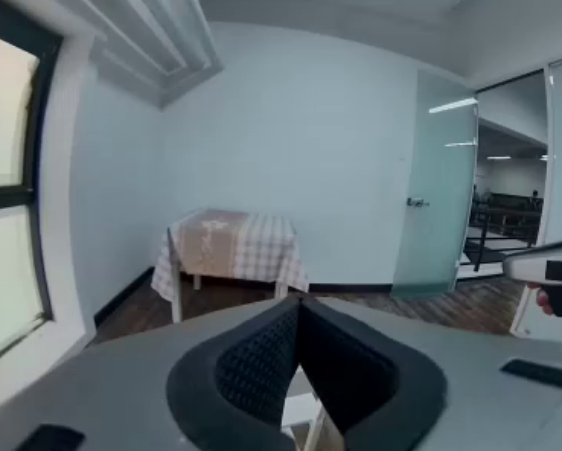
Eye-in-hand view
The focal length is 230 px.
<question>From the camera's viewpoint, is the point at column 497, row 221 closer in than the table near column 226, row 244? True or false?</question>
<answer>False</answer>
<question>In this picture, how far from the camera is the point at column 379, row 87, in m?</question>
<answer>1.84 m</answer>
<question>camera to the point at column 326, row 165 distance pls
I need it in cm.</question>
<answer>198 cm</answer>
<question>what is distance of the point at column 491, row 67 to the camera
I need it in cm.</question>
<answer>155 cm</answer>
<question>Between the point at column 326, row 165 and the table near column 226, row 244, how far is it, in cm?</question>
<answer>115 cm</answer>
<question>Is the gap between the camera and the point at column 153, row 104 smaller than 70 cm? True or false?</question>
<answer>False</answer>
